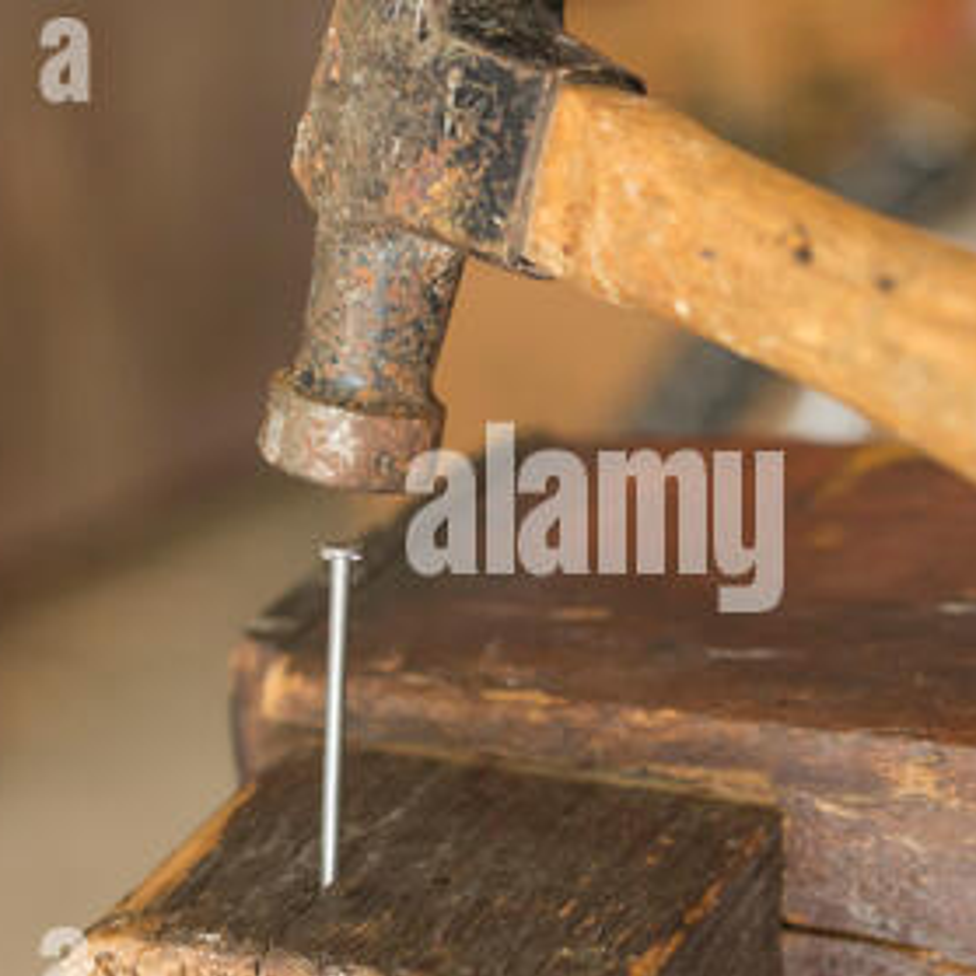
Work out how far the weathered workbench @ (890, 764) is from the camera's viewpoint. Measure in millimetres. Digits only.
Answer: 448
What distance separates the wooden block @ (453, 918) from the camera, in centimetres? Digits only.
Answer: 43.3
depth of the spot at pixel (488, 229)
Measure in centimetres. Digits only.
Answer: 44.1
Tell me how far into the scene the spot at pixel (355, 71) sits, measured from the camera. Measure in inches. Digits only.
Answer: 17.6
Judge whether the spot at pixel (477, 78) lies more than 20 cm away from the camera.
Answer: yes
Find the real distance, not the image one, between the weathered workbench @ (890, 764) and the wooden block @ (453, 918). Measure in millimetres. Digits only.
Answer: 75
